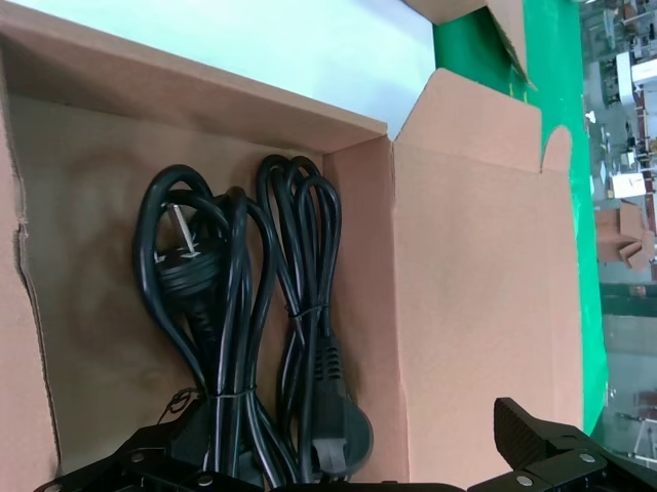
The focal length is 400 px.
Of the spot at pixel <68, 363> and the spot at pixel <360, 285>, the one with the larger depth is the spot at pixel <360, 285>.
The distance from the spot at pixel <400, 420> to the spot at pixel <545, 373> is 17.5 cm.
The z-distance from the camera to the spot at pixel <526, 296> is 30.6 cm.
